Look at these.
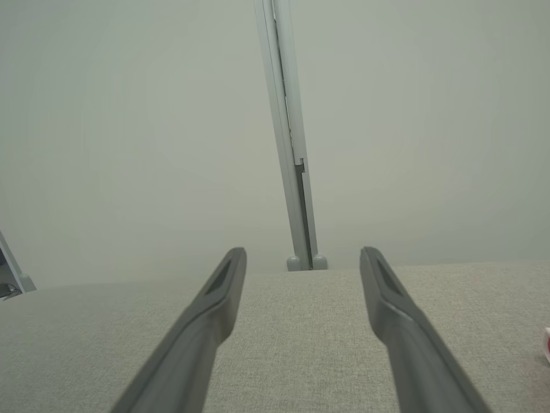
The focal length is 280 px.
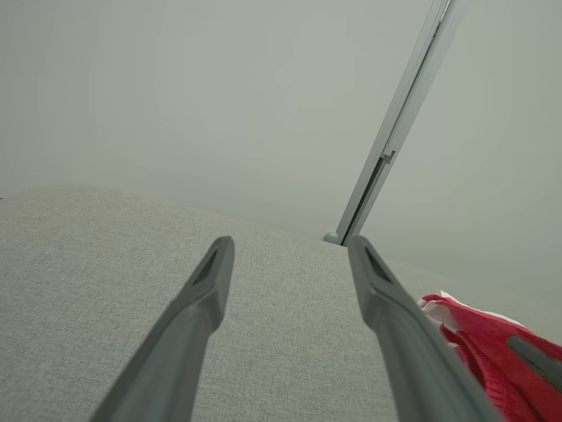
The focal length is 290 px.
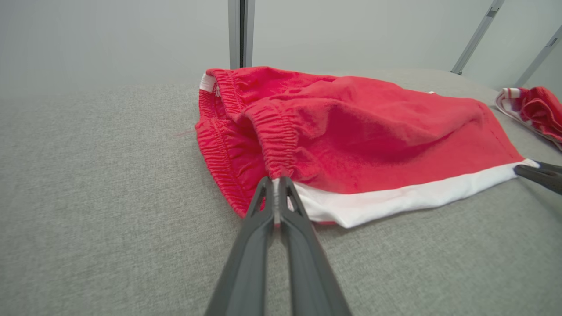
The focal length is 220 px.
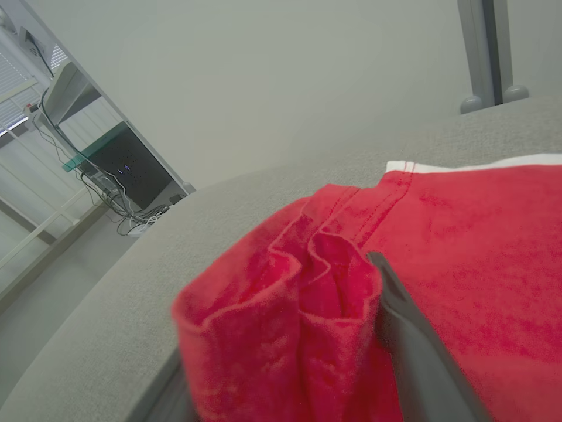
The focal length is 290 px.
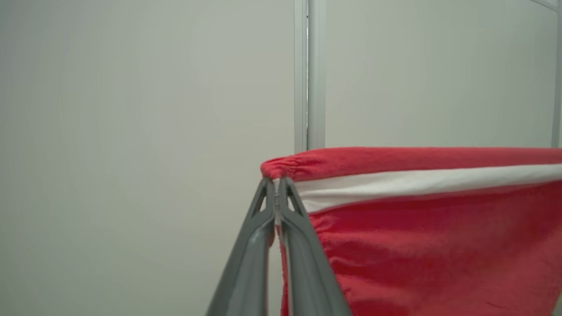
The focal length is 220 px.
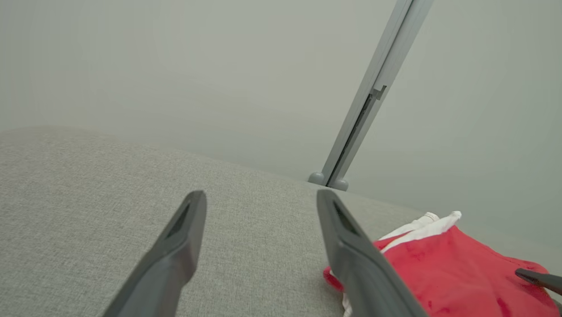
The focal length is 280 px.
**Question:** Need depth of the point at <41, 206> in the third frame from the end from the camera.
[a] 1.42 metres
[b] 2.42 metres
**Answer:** b

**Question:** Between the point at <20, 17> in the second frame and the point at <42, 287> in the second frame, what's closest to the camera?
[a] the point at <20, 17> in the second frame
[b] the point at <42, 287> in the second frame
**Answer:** b

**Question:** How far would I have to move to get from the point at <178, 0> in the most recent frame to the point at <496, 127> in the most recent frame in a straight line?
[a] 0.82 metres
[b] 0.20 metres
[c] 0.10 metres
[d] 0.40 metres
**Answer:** a

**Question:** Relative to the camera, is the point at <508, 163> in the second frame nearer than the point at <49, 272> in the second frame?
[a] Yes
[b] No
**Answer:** b

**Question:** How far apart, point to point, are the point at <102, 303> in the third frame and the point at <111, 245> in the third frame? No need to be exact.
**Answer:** 0.03 metres.

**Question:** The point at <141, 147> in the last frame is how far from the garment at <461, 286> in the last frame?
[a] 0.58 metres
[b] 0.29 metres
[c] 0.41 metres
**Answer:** c

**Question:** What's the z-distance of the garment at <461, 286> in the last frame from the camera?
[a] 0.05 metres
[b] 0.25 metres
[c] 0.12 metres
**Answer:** b

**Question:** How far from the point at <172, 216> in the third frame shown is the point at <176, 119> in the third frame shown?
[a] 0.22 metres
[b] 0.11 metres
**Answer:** b

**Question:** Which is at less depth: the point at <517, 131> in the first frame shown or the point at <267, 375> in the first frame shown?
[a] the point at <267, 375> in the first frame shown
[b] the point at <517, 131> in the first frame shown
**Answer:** a

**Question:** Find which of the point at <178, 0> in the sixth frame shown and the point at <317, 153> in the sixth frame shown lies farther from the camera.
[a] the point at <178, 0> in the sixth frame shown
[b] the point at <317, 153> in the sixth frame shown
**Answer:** b

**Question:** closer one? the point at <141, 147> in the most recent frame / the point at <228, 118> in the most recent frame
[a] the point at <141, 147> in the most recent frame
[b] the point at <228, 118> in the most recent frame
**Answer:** a

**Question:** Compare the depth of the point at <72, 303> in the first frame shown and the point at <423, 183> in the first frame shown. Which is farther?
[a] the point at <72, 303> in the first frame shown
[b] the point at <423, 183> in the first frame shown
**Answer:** b

